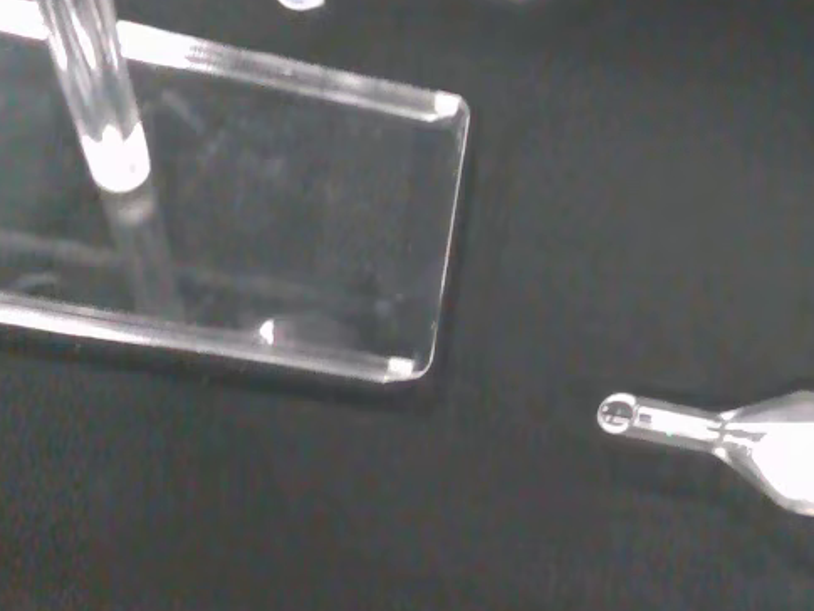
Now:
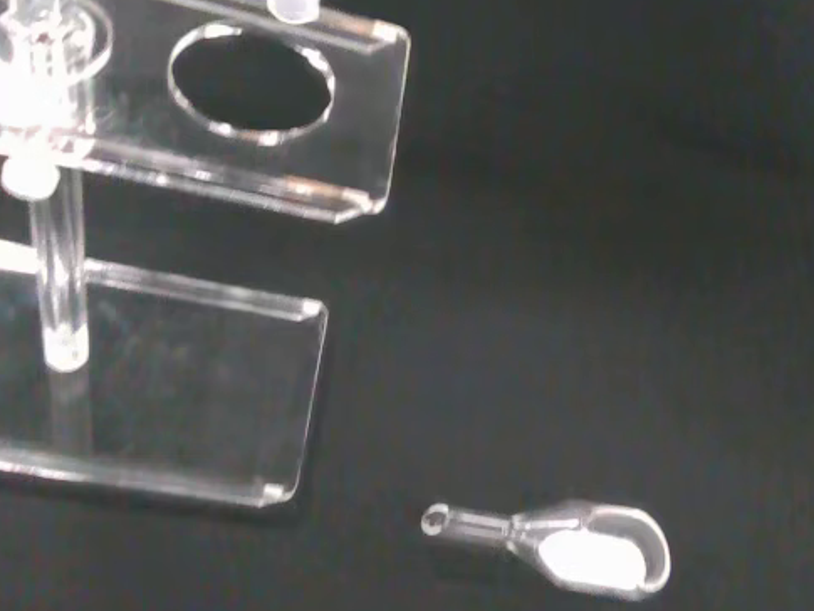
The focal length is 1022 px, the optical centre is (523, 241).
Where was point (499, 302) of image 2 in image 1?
[702, 104]
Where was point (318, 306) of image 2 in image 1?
[455, 102]
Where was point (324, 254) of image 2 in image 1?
[465, 30]
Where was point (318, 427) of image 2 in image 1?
[459, 275]
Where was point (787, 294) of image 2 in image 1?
out of view
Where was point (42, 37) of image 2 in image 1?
out of view
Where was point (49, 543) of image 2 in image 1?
[105, 427]
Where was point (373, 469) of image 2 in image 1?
[533, 335]
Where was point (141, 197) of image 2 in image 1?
out of view
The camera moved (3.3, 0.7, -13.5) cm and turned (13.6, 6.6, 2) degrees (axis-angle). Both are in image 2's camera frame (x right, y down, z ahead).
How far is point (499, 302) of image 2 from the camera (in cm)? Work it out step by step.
In image 1: (702, 104)
Lens distortion: small
With the camera's turn undone = (702, 104) rotated by (-13.6, -6.6, -2) degrees = (581, 344)
Parallax in x = 581 - 499 = 82 px
Pixels from centre = 581 - 523 = 58 px
Depth = (focal length × move right - pixels from centre × move ahead) / parallax = (1022 × 3.3 - 58 × (-13.5)) / 82 = (3372.6 - (-783)) / 82 = 4155.6 / 82 = 50.7 cm
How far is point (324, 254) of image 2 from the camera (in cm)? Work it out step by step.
In image 1: (465, 30)
Lens distortion: small
With the camera's turn undone = (465, 30) rotated by (-13.6, -6.6, -2) degrees = (344, 279)
Parallax in y = 279 - 254 = 25 px
Pixels from centre = 279 - 241 = 38 px
Depth = (focal length × move down - pixels from centre × move ahead) / parallax = (1022 × 0.7 - 38 × (-13.5)) / 25 = (715.4 - (-513)) / 25 = 1228.4 / 25 = 49.1 cm
